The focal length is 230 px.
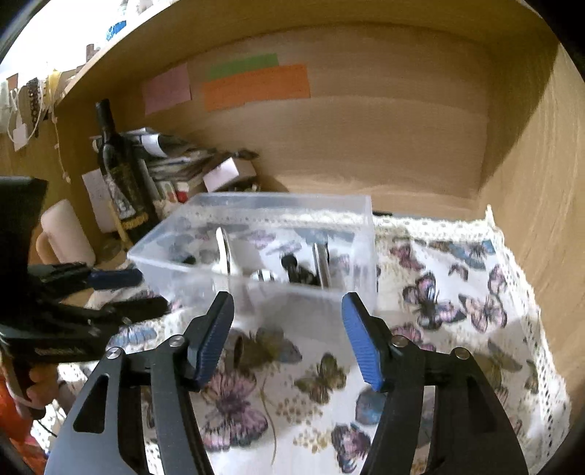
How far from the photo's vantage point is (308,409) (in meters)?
0.143

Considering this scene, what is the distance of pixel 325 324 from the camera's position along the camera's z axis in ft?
0.574

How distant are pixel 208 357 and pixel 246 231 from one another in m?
0.299

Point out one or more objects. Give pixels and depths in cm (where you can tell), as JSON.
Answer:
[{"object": "metal bar", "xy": [322, 263], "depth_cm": 26.4}, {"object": "wooden side wall", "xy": [548, 183]}, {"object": "wine bottle", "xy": [121, 175], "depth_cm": 28.8}, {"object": "pale cylinder", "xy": [66, 234]}, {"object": "bin", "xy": [256, 285], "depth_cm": 16.8}, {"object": "back wall", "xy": [384, 128], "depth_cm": 30.9}]

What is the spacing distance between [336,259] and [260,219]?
0.152 m

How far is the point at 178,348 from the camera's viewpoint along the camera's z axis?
0.218ft

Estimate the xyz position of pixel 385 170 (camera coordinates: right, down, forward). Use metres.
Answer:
(0.170, -0.125, 0.350)

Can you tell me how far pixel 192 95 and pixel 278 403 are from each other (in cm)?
50.7

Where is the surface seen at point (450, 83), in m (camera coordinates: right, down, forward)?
(0.258, -0.252, 0.218)

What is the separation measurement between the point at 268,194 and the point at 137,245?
0.598 ft

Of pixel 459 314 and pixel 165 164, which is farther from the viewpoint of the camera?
pixel 165 164

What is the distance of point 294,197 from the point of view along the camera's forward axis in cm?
28.9

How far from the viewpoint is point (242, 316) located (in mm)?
210

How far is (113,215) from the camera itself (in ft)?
1.196

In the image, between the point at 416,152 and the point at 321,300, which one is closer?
the point at 321,300

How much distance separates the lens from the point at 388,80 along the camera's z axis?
258mm

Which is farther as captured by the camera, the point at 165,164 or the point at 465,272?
the point at 165,164

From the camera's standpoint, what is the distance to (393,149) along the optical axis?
325 mm
